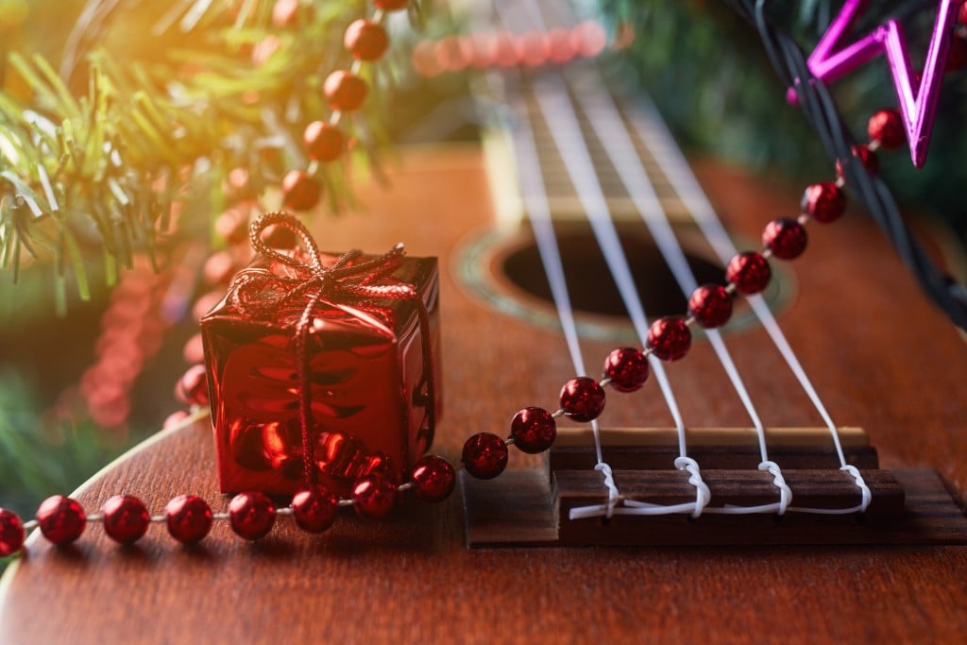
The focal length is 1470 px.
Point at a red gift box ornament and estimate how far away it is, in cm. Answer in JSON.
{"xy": [321, 365], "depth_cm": 20.9}
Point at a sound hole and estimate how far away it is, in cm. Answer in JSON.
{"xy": [599, 275], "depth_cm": 35.9}
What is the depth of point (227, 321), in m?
0.21
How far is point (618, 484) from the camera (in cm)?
21.6
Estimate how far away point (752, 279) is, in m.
0.24
